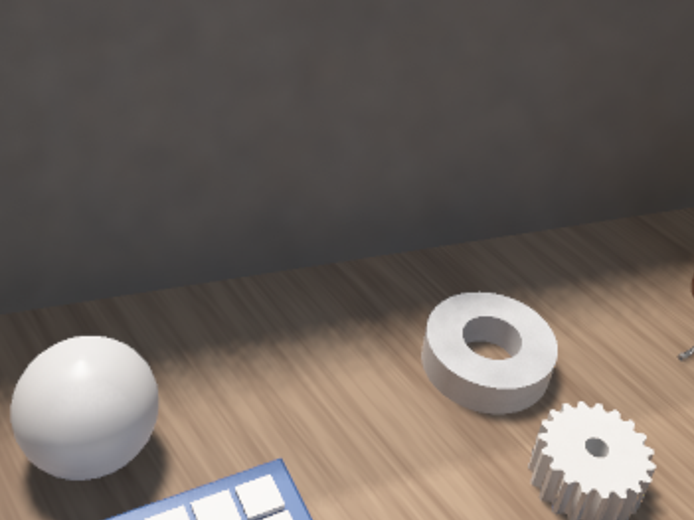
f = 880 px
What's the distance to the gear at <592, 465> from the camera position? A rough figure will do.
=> 40 centimeters
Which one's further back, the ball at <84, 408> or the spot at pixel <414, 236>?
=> the spot at pixel <414, 236>
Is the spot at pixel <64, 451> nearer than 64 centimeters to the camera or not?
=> yes
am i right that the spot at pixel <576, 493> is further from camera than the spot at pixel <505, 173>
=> no
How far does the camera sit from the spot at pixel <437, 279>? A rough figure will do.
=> 53 centimeters
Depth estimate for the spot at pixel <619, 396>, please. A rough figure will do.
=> 47 centimeters
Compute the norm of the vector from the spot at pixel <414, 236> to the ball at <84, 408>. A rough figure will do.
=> 24 centimeters
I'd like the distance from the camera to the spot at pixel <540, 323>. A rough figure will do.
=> 48 centimeters
